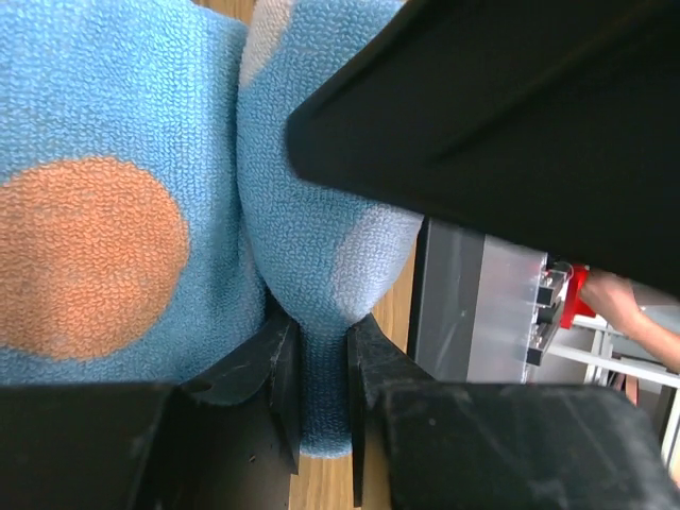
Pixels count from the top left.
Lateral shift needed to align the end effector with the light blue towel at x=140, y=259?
left 4.4 cm
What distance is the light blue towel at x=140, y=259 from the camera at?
10.1 cm
